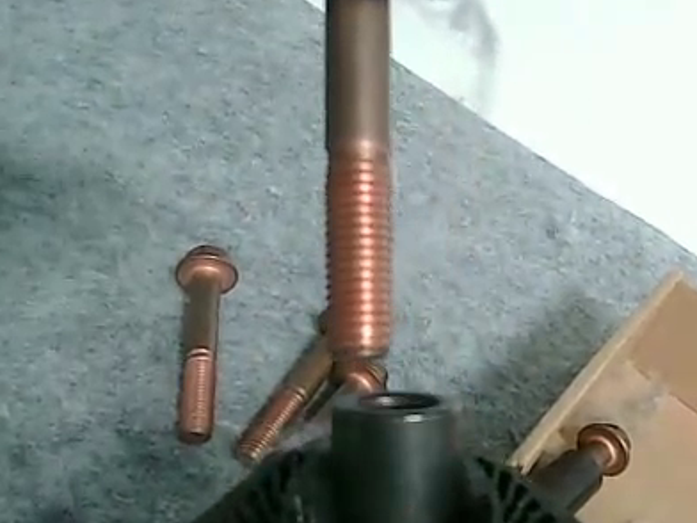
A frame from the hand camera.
How far into the scene is point 598,413, counting from the camera?
(A) 31.8 cm
(B) 3.1 cm
(C) 14.6 cm
(D) 6.7 cm
Answer: A
Which one is farther, camera-wise: point 665,482 or the long copper-coloured threaded bolt near 356,203?
(A) the long copper-coloured threaded bolt near 356,203
(B) point 665,482
Answer: B
Looking at this photo, what's the depth of point 553,477?
(A) 43.8 cm
(B) 26.2 cm
(C) 73.2 cm
Answer: B
I want to know how far point 447,148 is from the camera.
(A) 46.3 cm
(B) 91.4 cm
Answer: A
